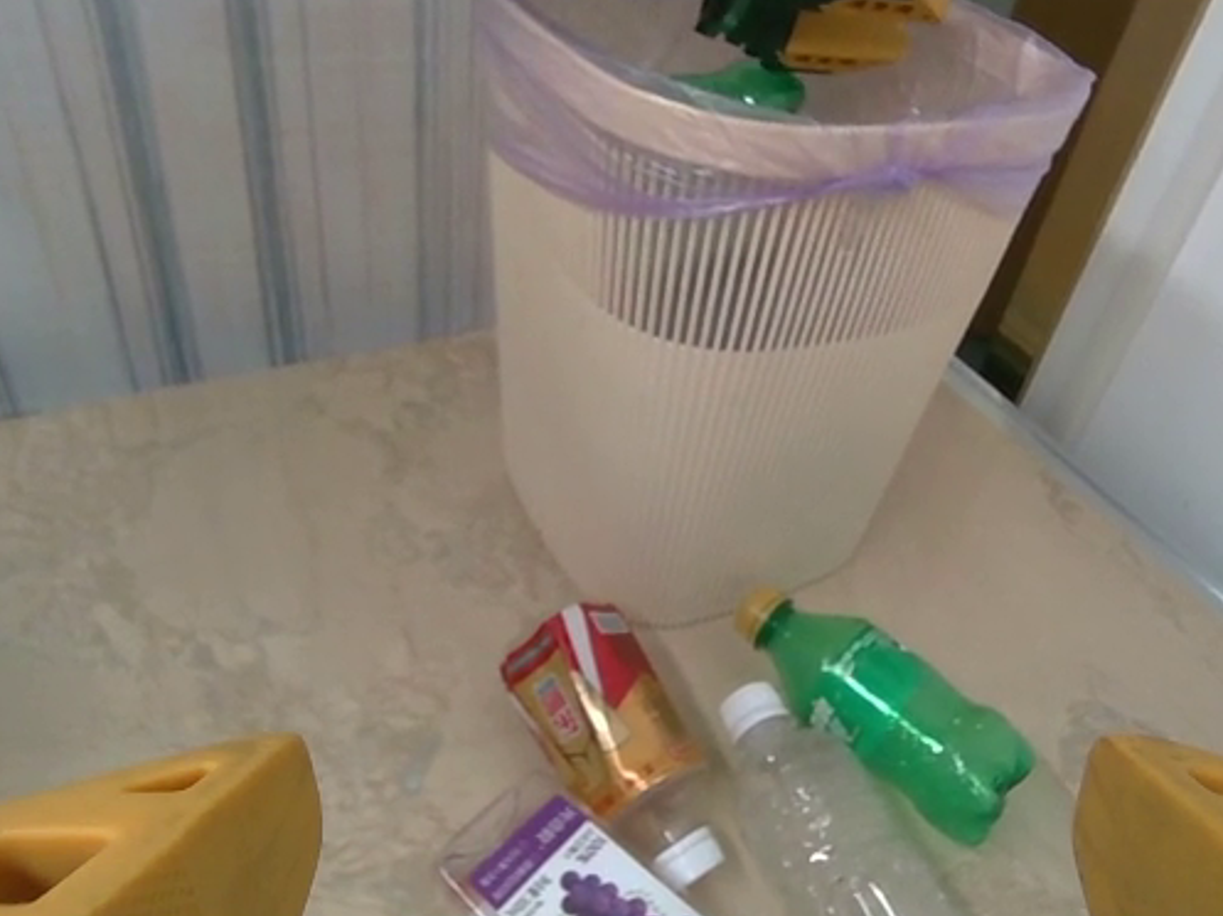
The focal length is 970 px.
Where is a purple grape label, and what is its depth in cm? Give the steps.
Position in the image: (530, 848)
Opposite edges: (483, 893), (574, 807)
Apparent span = √((574 − 483)² + (893 − 807)²) = 125 px
Real span ≈ 4.9 cm
Distance = focal length × real span ÷ apparent span = 970 × 4.9 ÷ 125 = 38.0 cm
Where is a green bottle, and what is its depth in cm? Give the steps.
Position in the image: (946, 749)
Opposite edges: (751, 598), (1003, 799)
Apparent span = √((1003 − 751)² + (799 − 598)²) = 322 px
Real span ≈ 15.3 cm
Distance = focal length × real span ÷ apparent span = 970 × 15.3 ÷ 322 = 46.1 cm
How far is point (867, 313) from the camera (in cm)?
42.1
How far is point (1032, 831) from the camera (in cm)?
48.1
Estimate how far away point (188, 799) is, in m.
0.08
